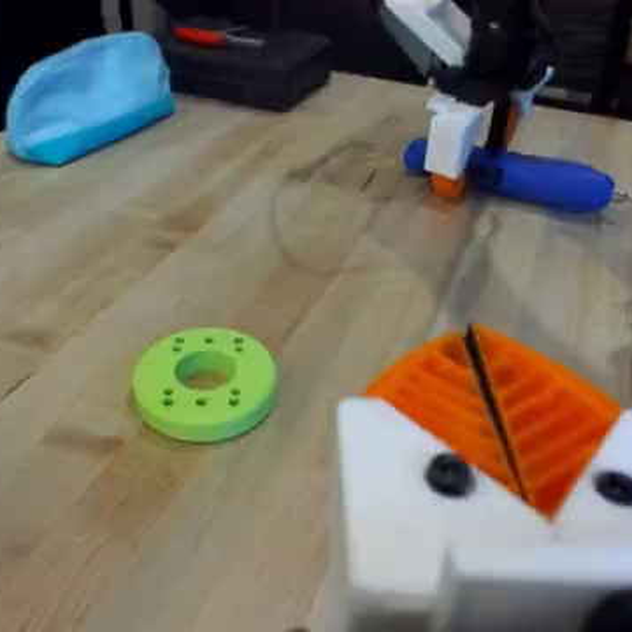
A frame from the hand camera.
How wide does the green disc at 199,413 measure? 8.6 cm
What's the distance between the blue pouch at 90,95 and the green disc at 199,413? 46.5 cm
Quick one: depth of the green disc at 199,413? 36.8 cm
